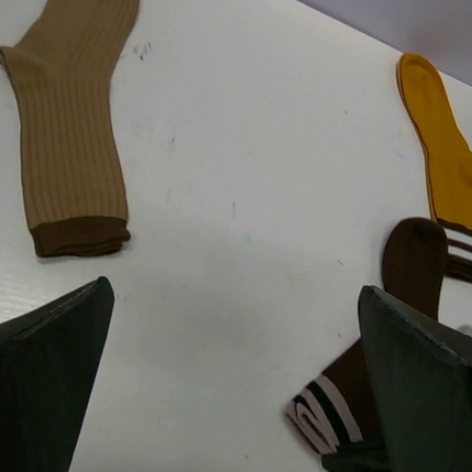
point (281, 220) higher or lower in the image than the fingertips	Higher.
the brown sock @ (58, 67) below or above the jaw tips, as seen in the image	Above.
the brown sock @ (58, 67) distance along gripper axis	28.5 cm.
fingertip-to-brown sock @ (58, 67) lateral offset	17.3 cm left.
